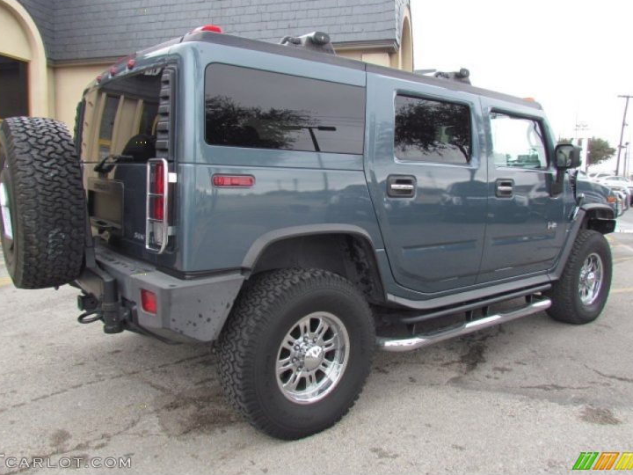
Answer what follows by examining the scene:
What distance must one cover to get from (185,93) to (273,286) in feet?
3.58

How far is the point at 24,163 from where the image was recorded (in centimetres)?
285

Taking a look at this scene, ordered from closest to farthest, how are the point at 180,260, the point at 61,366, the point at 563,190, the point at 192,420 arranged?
the point at 180,260, the point at 192,420, the point at 61,366, the point at 563,190

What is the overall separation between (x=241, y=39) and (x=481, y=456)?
101 inches

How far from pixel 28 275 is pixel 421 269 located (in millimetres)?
2404

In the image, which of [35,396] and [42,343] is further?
[42,343]

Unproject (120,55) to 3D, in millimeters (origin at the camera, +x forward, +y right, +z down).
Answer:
(12149, -4580, -4232)

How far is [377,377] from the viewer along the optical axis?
387cm

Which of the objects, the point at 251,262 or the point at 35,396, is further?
the point at 35,396

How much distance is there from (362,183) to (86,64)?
11.6 m

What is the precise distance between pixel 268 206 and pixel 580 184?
3505 mm

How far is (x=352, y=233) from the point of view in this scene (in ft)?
10.2

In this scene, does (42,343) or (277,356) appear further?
(42,343)

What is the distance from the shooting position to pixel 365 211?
3172 mm

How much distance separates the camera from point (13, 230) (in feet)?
9.78

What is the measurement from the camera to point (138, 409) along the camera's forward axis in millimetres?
3316

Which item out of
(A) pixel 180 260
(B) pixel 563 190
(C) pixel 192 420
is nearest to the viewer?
(A) pixel 180 260

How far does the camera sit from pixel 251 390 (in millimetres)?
2711

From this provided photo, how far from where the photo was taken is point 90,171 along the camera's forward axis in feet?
12.2

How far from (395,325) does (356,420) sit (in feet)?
4.01

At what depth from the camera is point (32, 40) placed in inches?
473

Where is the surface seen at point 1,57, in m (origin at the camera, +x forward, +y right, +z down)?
(11.58, -7.01, -4.00)

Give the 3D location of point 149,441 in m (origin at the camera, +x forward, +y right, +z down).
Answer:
(2.95, -0.93, 1.14)
